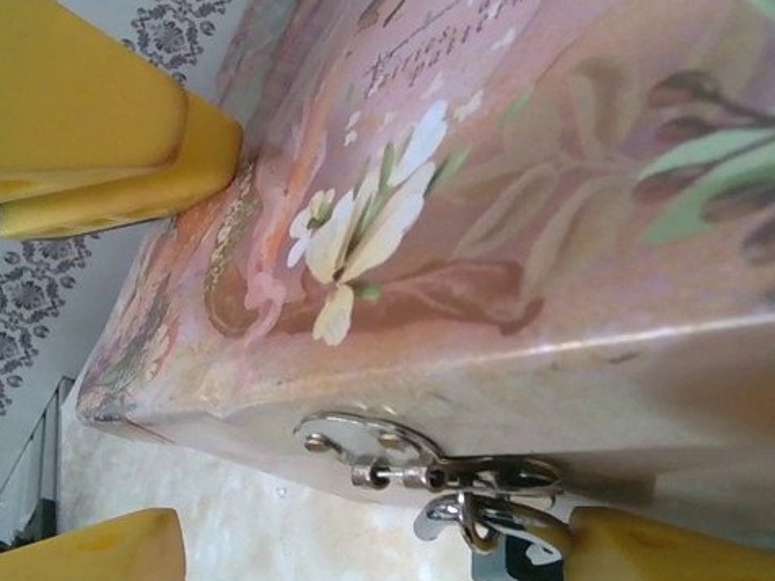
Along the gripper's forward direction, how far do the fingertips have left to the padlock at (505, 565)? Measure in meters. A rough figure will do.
0.01 m

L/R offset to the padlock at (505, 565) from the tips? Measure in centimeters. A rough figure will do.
2 cm to the right

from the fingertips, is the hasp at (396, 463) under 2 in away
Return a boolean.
True

